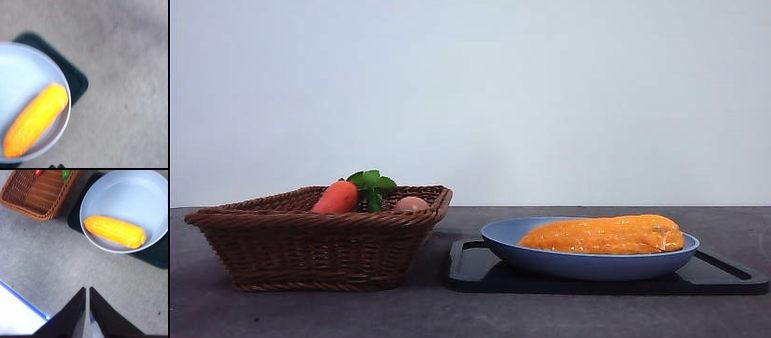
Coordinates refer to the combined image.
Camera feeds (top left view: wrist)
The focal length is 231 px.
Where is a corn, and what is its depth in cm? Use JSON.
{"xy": [36, 119], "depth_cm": 35.2}
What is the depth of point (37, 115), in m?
0.353
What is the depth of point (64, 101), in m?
0.373
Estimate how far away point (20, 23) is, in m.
0.470
